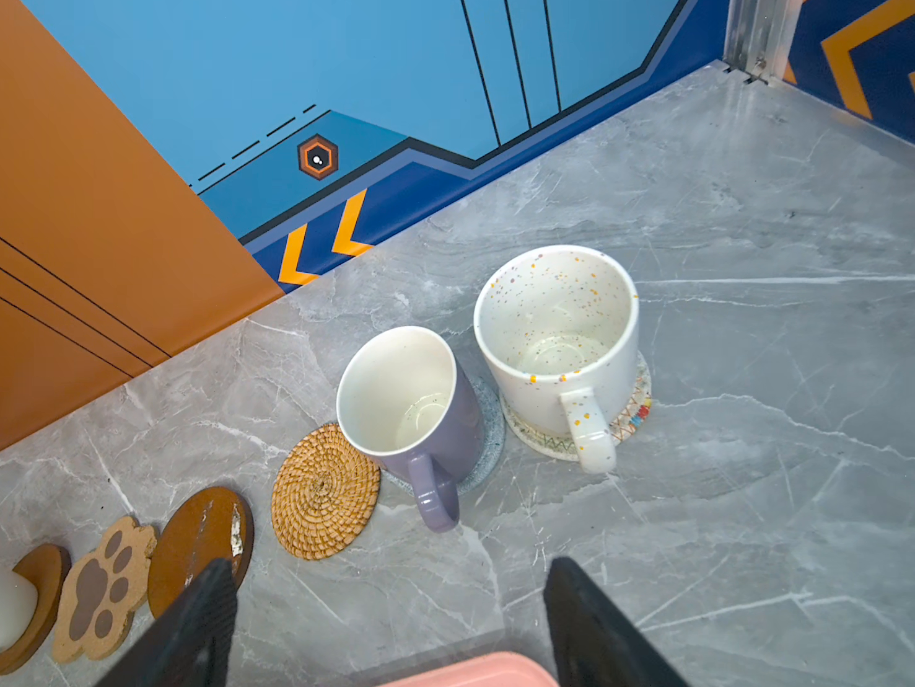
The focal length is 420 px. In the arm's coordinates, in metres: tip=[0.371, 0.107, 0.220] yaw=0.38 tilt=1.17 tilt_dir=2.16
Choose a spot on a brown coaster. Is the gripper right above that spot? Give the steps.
Brown coaster: at (210, 529)
Going straight down, the gripper lands at: (547, 640)
Offset right in the image ≈ -0.275 m
Offset up in the image ≈ 0.085 m
Image right, in the arm's axes = (cos(yaw), sin(yaw)) = (cos(0.38), sin(0.38)) = (0.929, 0.371)
Image up, in the arm's axes = (-sin(yaw), cos(yaw)) = (-0.371, 0.929)
Move = offset right × image right + offset up × image up = -0.275 × (0.929, 0.371) + 0.085 × (-0.371, 0.929) = (-0.287, -0.023) m
Target = tip + move = (0.371, 0.107) + (-0.287, -0.023) = (0.084, 0.084) m
Distance to move = √((-0.287)² + (-0.023)²) = 0.288 m
Lined up (within 0.02 m)? 0.288 ≥ 0.02, so no
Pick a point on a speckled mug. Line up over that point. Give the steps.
Speckled mug: at (557, 304)
Going straight down, the gripper lands at: (547, 640)
Offset right in the image ≈ 0.055 m
Offset up in the image ≈ 0.181 m
Image right, in the arm's axes = (cos(yaw), sin(yaw)) = (cos(0.38), sin(0.38)) = (0.929, 0.371)
Image up, in the arm's axes = (-sin(yaw), cos(yaw)) = (-0.371, 0.929)
Move = offset right × image right + offset up × image up = 0.055 × (0.929, 0.371) + 0.181 × (-0.371, 0.929) = (-0.016, 0.189) m
Target = tip + move = (0.371, 0.107) + (-0.016, 0.189) = (0.355, 0.296) m
Distance to move = √((-0.016)² + 0.189²) = 0.190 m
Lined up before moving (within 0.02 m)? 0.190 ≥ 0.02, so no
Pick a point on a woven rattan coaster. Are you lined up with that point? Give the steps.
Woven rattan coaster: at (326, 487)
Going straight down, the gripper lands at: (547, 640)
Offset right in the image ≈ -0.160 m
Offset up in the image ≈ 0.106 m
Image right, in the arm's axes = (cos(yaw), sin(yaw)) = (cos(0.38), sin(0.38)) = (0.929, 0.371)
Image up, in the arm's axes = (-sin(yaw), cos(yaw)) = (-0.371, 0.929)
Move = offset right × image right + offset up × image up = -0.160 × (0.929, 0.371) + 0.106 × (-0.371, 0.929) = (-0.188, 0.039) m
Target = tip + move = (0.371, 0.107) + (-0.188, 0.039) = (0.183, 0.146) m
Distance to move = √((-0.188)² + 0.039²) = 0.192 m
Lined up (within 0.02 m)? 0.192 ≥ 0.02, so no
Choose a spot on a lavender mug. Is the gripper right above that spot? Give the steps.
Lavender mug: at (408, 410)
Going straight down, the gripper lands at: (547, 640)
Offset right in the image ≈ -0.076 m
Offset up in the image ≈ 0.151 m
Image right, in the arm's axes = (cos(yaw), sin(yaw)) = (cos(0.38), sin(0.38)) = (0.929, 0.371)
Image up, in the arm's axes = (-sin(yaw), cos(yaw)) = (-0.371, 0.929)
Move = offset right × image right + offset up × image up = -0.076 × (0.929, 0.371) + 0.151 × (-0.371, 0.929) = (-0.127, 0.112) m
Target = tip + move = (0.371, 0.107) + (-0.127, 0.112) = (0.244, 0.219) m
Distance to move = √((-0.127)² + 0.112²) = 0.169 m
Lined up (within 0.02 m)? 0.169 ≥ 0.02, so no
